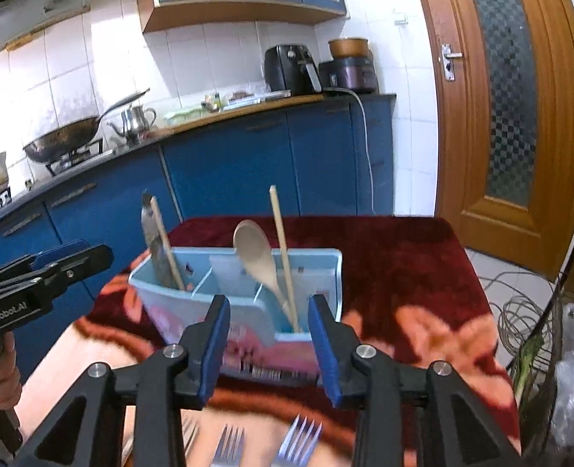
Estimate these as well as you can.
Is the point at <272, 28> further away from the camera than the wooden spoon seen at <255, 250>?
yes
